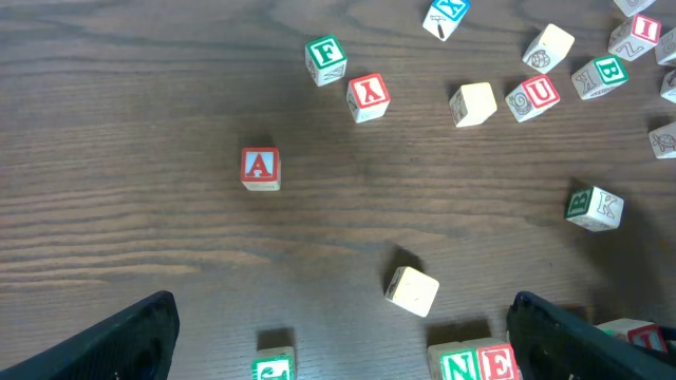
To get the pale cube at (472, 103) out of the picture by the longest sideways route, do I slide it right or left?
left
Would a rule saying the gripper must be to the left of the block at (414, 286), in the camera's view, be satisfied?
yes
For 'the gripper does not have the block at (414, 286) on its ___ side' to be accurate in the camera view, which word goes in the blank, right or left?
left
